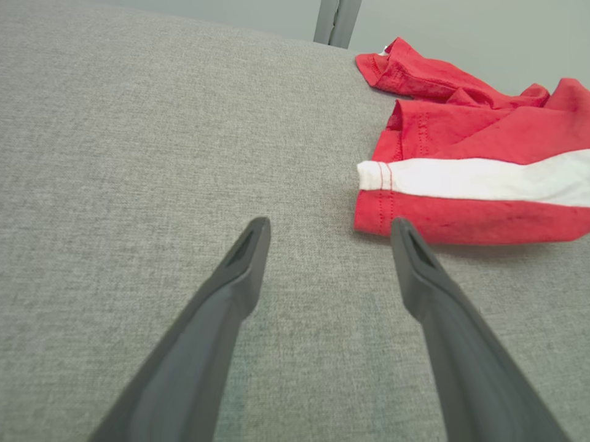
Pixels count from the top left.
camera range to the surface at column 321, row 106: 218 mm.
extra camera distance the surface at column 29, row 35 compared to the surface at column 412, row 272: 141 mm.
the surface at column 224, row 36 observed depth: 279 mm.
camera depth of the surface at column 240, row 271: 82 mm.
the surface at column 230, row 313-to-surface at column 171, row 114 depth gap: 107 mm.
